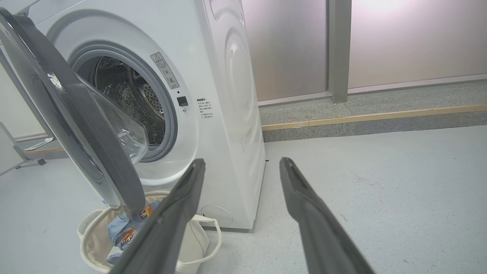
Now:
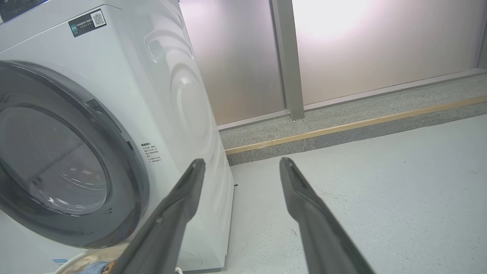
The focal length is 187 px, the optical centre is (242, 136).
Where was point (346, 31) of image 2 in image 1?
[408, 9]
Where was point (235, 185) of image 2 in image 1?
[266, 160]
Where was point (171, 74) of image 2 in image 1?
[226, 36]
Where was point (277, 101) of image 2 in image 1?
[319, 81]
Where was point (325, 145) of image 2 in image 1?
[365, 132]
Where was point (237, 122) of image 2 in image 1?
[273, 100]
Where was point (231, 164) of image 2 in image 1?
[264, 140]
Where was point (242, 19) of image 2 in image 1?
out of view
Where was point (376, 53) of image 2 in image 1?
[440, 37]
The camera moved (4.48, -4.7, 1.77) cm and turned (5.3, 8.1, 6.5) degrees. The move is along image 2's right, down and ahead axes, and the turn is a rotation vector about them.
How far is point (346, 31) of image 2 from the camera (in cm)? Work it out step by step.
Match in image 1: (408, 9)
Lens distortion: too large to triangulate
Depth by eye ≈ 118.2 cm
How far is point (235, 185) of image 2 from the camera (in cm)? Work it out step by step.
Match in image 1: (266, 160)
Lens distortion: small
Without the rotation = (266, 160) rotated by (-5.3, -8.1, -6.5) degrees = (243, 176)
Shift in y = 176 − 185 = -9 px, too small to triangulate
Depth by eye ≈ 99.6 cm
